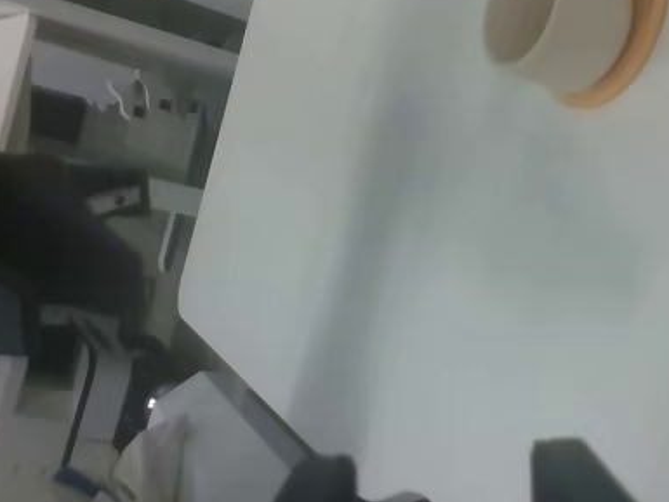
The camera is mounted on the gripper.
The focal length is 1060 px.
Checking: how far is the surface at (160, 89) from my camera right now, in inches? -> It's roughly 132.0 in from the lens.
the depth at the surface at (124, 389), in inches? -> Looks like 116.1 in.
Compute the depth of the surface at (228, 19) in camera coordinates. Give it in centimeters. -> Estimated at 264.8 cm.
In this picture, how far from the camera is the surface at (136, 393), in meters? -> Roughly 2.961 m.
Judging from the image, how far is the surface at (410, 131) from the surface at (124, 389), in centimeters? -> It's about 253.0 cm.
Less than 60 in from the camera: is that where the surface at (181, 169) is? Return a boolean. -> false
